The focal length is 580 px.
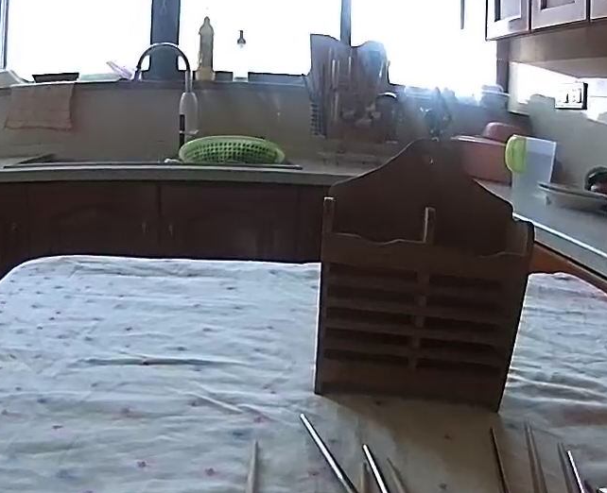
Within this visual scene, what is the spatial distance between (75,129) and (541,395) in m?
1.807

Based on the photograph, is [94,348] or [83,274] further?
[83,274]

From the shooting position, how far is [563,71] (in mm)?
1811

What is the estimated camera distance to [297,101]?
1.941 meters

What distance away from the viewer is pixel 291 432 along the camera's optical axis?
1.153ft

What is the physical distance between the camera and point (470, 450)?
0.344 meters

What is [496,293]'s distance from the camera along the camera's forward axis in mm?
387

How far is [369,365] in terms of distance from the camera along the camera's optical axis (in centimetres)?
40.5

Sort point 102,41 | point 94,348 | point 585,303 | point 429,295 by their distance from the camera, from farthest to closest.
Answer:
1. point 102,41
2. point 585,303
3. point 94,348
4. point 429,295

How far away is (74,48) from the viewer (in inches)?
79.32

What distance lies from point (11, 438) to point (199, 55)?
178.5cm

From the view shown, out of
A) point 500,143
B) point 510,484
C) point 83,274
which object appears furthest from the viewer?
point 500,143

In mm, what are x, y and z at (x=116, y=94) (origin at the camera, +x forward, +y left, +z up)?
(1870, 615, 530)

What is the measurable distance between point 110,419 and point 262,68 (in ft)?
6.270

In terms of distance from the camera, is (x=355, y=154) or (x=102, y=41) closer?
(x=355, y=154)

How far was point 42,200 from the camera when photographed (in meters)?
1.393

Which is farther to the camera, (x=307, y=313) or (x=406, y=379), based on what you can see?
(x=307, y=313)

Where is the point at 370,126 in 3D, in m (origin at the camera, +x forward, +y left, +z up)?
(1.828, -0.214, 0.385)

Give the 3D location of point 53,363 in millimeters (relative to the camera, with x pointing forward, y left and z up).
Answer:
(412, 191, -86)

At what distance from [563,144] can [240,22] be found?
1215mm

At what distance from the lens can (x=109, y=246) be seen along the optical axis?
1.441m

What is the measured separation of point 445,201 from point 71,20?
6.620ft

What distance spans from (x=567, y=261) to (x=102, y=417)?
2.579ft
